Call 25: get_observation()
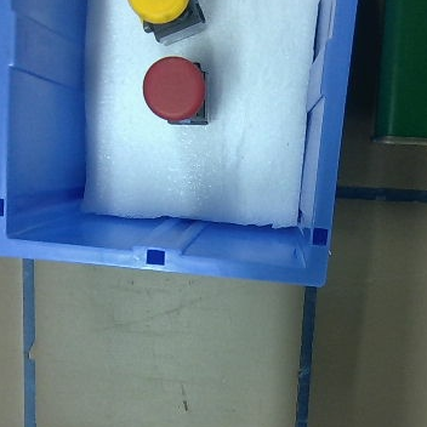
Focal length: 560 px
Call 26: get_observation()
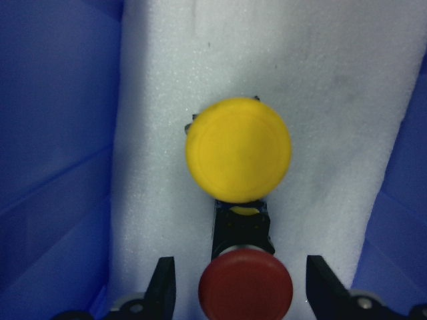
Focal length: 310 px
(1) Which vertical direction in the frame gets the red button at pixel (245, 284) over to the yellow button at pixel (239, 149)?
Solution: Up.
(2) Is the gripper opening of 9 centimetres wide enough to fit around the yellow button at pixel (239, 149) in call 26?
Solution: Yes.
